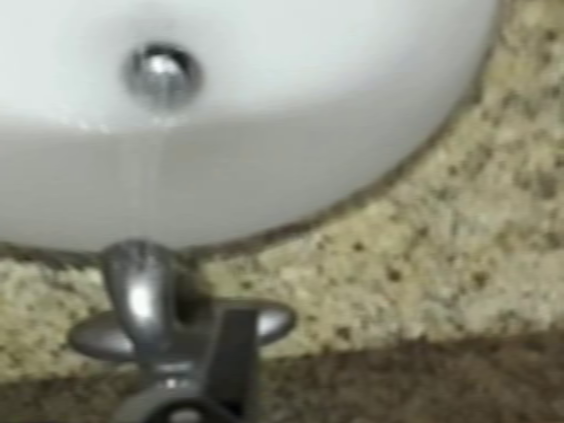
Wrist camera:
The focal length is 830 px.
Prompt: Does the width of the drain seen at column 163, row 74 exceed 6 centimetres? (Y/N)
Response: N.

